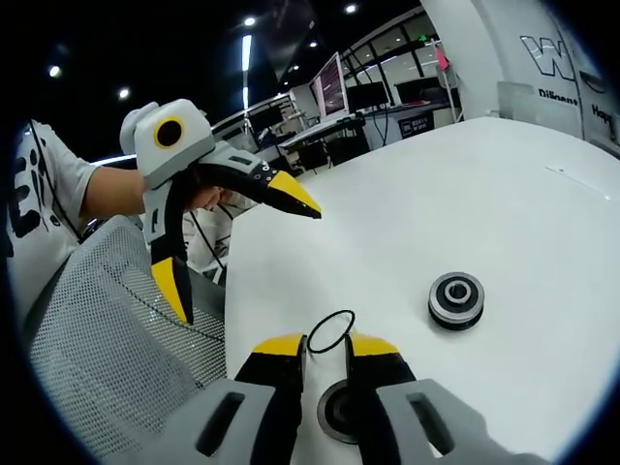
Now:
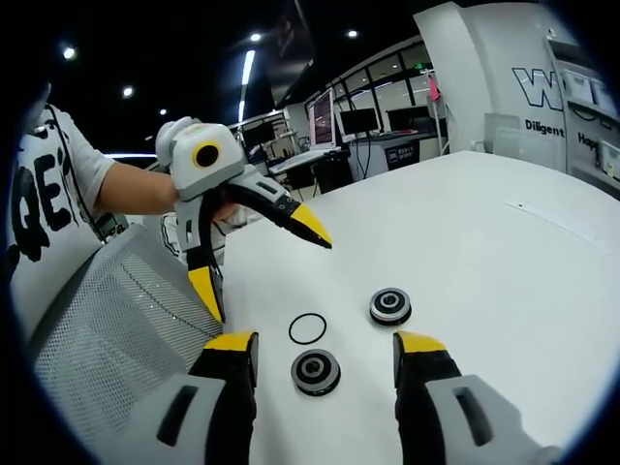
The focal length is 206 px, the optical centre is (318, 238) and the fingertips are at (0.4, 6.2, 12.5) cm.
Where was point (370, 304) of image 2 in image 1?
[429, 297]
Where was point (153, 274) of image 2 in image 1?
[140, 274]
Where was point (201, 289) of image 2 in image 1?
[163, 285]
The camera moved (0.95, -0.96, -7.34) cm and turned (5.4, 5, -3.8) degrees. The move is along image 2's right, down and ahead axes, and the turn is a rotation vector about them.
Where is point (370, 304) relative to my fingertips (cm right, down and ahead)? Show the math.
In image 1: (429, 297)
Lens distortion: too large to triangulate
Depth ≈ 19.8 cm
Right of the camera ≈ 5.3 cm
Down from the camera ≈ 6.7 cm
From the fingertips = (right, down, depth) - fingertips = (5.3, 6.7, 19.8) - (0.4, 6.2, 12.5) = (4.9, 0.5, 7.3) cm
Would closing now pinch that exact spot? no
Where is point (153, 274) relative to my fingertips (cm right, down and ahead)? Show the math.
In image 1: (140, 274)
Lens distortion: too large to triangulate
Depth ≈ 21.3 cm
Right of the camera ≈ -22.8 cm
Down from the camera ≈ 5.0 cm
From the fingertips = (right, down, depth) - fingertips = (-22.8, 5.0, 21.3) - (0.4, 6.2, 12.5) = (-23.2, -1.2, 8.8) cm
Would closing now pinch that exact spot? no
